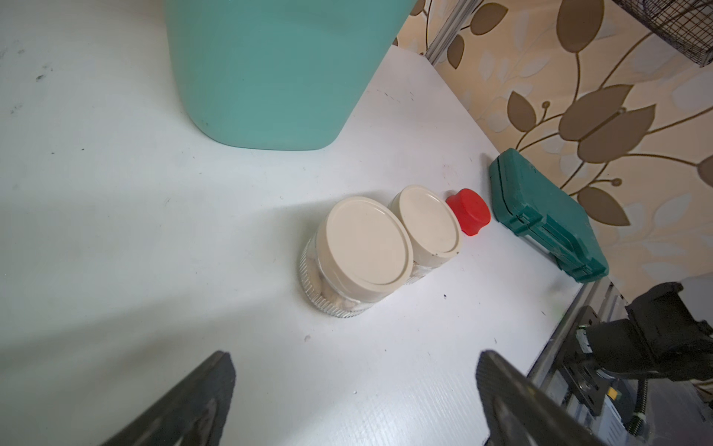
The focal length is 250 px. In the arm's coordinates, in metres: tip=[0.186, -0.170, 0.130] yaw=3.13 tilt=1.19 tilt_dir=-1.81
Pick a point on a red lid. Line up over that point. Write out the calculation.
Red lid: at (469, 206)
Where the gripper would land: (276, 394)
Error right in the image ≈ 0.240 m
Error up in the image ≈ 0.232 m
Image right, in the arm's axes = (cos(yaw), sin(yaw)) = (cos(3.13), sin(3.13)) = (-1.000, 0.012)
Image up, in the arm's axes = (-sin(yaw), cos(yaw)) = (-0.012, -1.000)
Move = error right * image right + error up * image up = 0.240 * (-1.000, 0.012) + 0.232 * (-0.012, -1.000) = (-0.243, -0.229) m
Target = tip + move = (0.186, -0.170) + (-0.243, -0.229) = (-0.057, -0.399) m
Length of the move = sqrt((-0.243)^2 + (-0.229)^2) = 0.334 m
Already lined up (within 0.02 m)? 0.334 >= 0.02, so no
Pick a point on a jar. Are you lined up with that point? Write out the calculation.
Jar: at (357, 254)
Where the gripper would land: (276, 394)
Error right in the image ≈ 0.027 m
Error up in the image ≈ 0.076 m
Image right, in the arm's axes = (cos(yaw), sin(yaw)) = (cos(3.13), sin(3.13)) = (-1.000, 0.012)
Image up, in the arm's axes = (-sin(yaw), cos(yaw)) = (-0.012, -1.000)
Move = error right * image right + error up * image up = 0.027 * (-1.000, 0.012) + 0.076 * (-0.012, -1.000) = (-0.028, -0.076) m
Target = tip + move = (0.186, -0.170) + (-0.028, -0.076) = (0.158, -0.246) m
Length of the move = sqrt((-0.028)^2 + (-0.076)^2) = 0.081 m
Lined up (within 0.02 m)? 0.081 >= 0.02, so no
